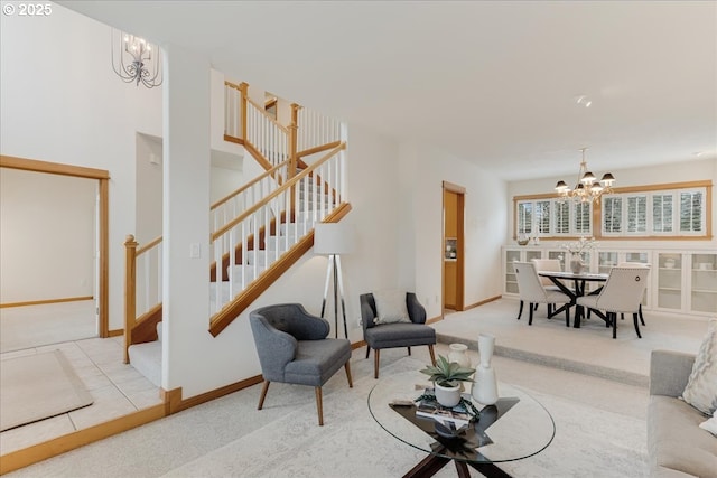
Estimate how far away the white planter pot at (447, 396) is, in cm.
178.7
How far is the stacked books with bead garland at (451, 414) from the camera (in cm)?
178.6
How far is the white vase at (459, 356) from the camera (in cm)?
199.6
